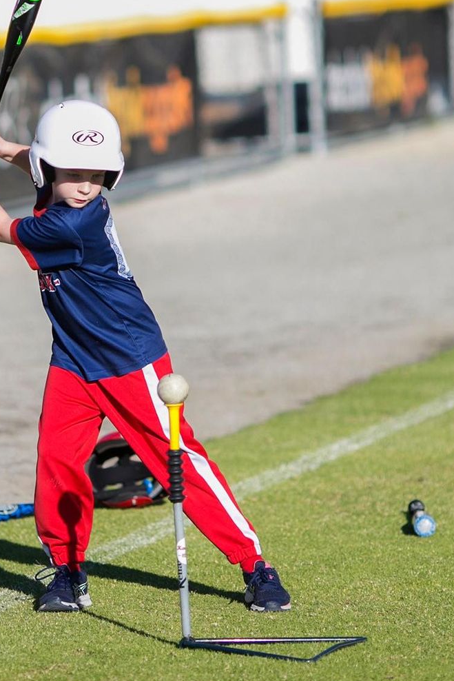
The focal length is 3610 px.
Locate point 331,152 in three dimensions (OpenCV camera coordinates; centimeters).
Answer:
(115, -208, 4004)

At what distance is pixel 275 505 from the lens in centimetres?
1456

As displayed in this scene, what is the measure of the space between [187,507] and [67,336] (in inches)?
26.5

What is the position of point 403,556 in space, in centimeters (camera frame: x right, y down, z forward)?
(63, 78, 1303)

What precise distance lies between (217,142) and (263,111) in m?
1.34

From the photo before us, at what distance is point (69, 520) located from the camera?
464 inches

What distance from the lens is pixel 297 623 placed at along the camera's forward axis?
37.8 ft

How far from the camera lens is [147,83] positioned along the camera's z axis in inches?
1347

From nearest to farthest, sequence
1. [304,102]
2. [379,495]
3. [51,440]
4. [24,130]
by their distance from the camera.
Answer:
1. [51,440]
2. [379,495]
3. [24,130]
4. [304,102]

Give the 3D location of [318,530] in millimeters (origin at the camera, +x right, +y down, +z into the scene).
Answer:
(349, 723, 13777)

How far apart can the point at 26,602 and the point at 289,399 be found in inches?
275

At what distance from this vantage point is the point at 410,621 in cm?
1152

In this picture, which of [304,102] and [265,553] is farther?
[304,102]

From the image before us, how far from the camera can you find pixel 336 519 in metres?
14.1

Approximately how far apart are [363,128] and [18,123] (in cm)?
1112

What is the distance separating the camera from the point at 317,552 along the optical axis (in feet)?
43.2

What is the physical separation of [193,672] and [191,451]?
1.23 metres

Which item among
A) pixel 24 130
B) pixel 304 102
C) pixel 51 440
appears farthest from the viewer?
pixel 304 102

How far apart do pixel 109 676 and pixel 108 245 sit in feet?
5.33

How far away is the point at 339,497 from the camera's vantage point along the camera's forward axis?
584 inches

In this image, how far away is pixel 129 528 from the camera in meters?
14.3

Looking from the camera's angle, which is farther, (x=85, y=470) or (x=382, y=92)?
(x=382, y=92)

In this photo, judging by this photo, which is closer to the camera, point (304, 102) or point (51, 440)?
point (51, 440)
